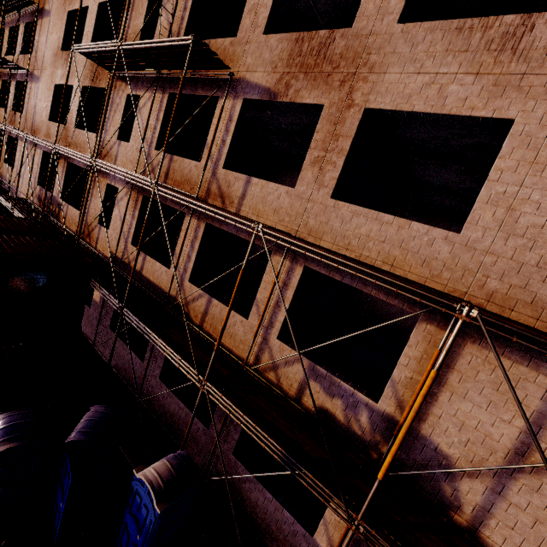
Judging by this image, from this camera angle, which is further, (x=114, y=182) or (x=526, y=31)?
(x=114, y=182)

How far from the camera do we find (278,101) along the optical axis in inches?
308

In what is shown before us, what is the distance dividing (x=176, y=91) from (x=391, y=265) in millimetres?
10082

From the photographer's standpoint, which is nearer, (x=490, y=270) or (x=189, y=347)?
(x=490, y=270)

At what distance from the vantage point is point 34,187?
58.9 ft

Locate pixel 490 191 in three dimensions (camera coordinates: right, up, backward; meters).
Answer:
(4.08, 1.55, -5.15)

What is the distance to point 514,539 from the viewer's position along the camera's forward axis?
482cm

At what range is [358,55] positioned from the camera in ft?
21.6

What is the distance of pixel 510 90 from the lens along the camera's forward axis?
503 centimetres

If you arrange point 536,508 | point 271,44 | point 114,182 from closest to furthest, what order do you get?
1. point 536,508
2. point 271,44
3. point 114,182

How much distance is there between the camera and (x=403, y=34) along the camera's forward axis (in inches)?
238

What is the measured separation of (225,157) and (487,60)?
6.71m

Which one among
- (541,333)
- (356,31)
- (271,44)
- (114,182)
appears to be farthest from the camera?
(114,182)

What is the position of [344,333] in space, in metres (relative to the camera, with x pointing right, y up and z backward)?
(3.49, -2.98, -13.52)

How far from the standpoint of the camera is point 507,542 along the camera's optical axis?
4875mm

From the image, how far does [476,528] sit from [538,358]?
11.2 ft

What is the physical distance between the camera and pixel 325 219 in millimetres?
6918

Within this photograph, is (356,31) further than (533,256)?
Yes

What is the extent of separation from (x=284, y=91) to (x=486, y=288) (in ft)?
23.0

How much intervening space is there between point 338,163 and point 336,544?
920 cm

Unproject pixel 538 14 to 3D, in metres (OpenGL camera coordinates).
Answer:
(4.70, 4.58, -4.85)

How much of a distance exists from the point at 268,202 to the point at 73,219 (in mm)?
12596

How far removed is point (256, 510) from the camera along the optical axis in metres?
7.79
